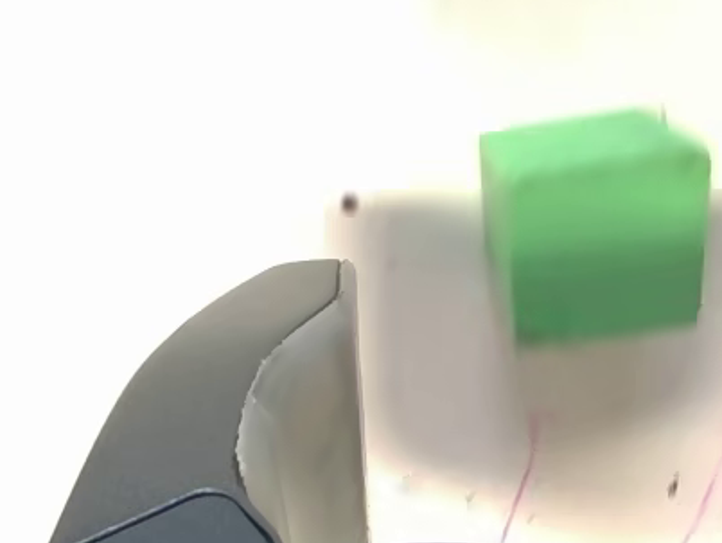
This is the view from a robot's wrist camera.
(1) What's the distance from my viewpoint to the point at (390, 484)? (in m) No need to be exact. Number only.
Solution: 0.23
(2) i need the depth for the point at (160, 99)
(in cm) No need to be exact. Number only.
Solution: 18
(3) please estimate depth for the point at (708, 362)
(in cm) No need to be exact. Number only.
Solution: 21
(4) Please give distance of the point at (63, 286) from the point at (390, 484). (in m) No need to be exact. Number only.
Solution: 0.12
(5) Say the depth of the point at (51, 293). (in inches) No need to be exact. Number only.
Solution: 8
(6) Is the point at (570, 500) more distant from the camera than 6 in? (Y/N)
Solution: Y
